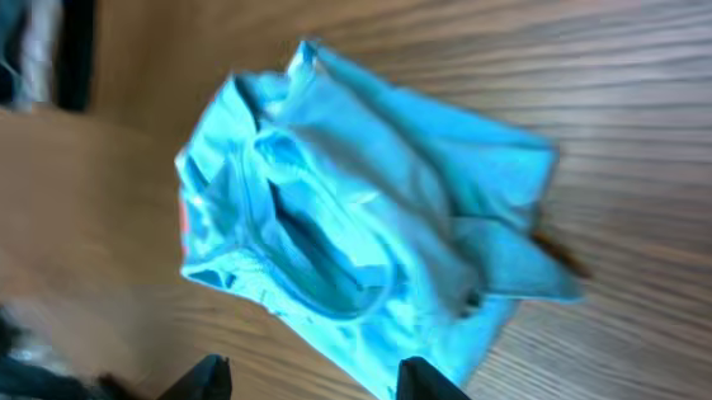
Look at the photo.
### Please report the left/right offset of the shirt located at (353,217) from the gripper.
The lateral shift required before the jaws line up with the shirt located at (353,217) is 0.8in to the right.

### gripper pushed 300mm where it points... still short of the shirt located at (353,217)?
No

